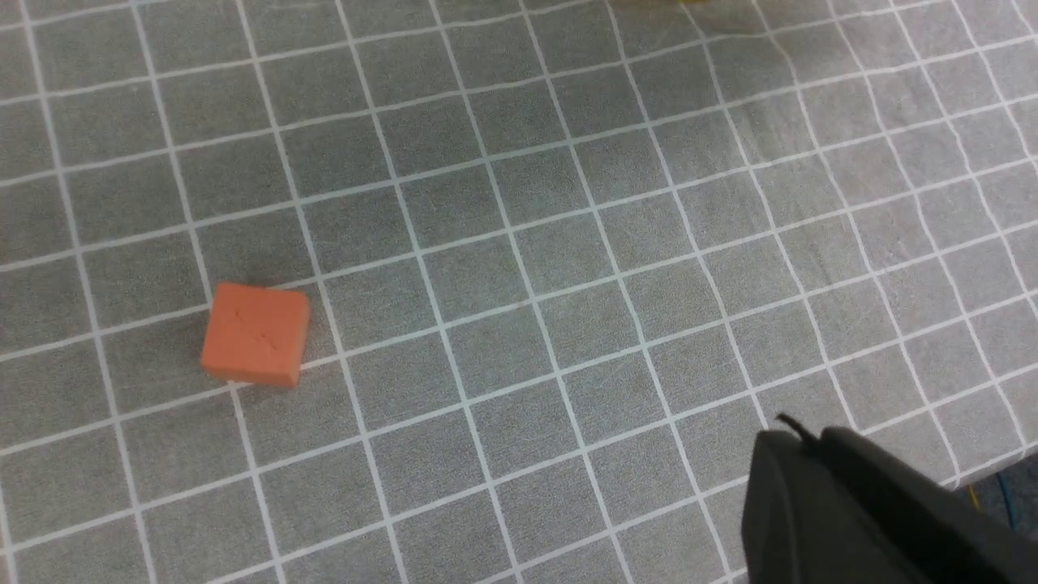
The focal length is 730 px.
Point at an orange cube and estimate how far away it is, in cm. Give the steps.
Pixel: (255, 332)
Edges: (207, 328), (305, 341)
Span in the image = √((305 − 207)² + (341 − 328)²) = 99 px
Real span ≈ 3.9 cm
Distance = focal length × real span ÷ span in the image = 730 × 3.9 ÷ 99 = 28.8 cm
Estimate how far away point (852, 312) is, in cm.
40.9
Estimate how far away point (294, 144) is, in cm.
36.3
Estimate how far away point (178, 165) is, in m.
0.347
